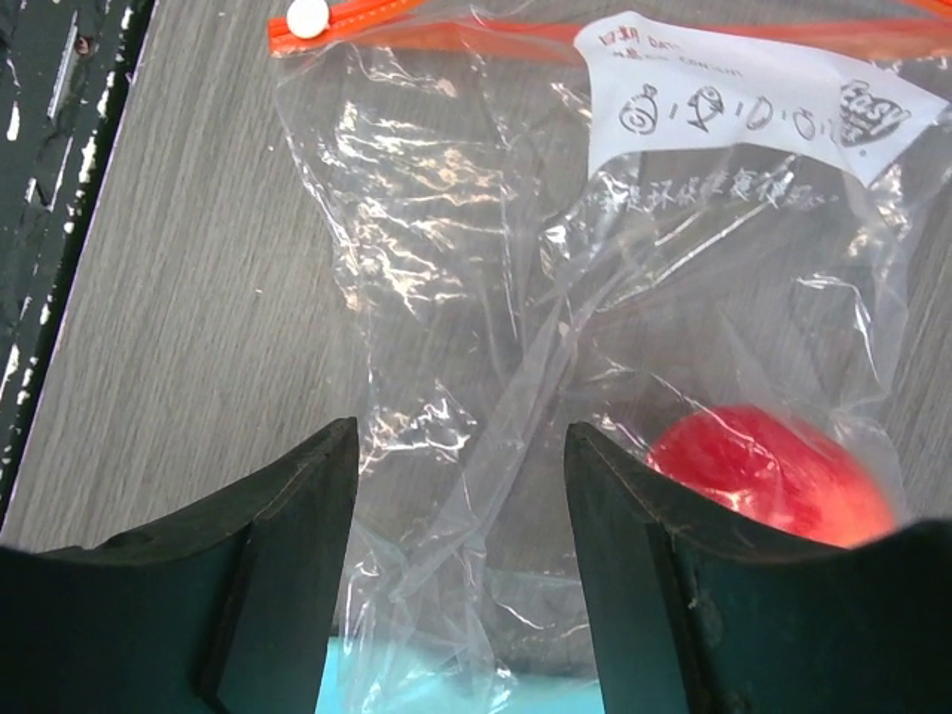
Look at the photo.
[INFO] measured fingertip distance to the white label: 11.2 centimeters
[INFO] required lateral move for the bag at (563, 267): right
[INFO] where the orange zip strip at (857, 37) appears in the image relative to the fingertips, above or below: above
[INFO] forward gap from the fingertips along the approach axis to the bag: 9.7 centimeters
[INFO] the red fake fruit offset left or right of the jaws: 10.0 centimeters right
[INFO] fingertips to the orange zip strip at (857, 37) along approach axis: 13.4 centimeters
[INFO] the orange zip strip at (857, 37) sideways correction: 13.7 centimeters right
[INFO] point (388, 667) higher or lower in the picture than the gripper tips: lower
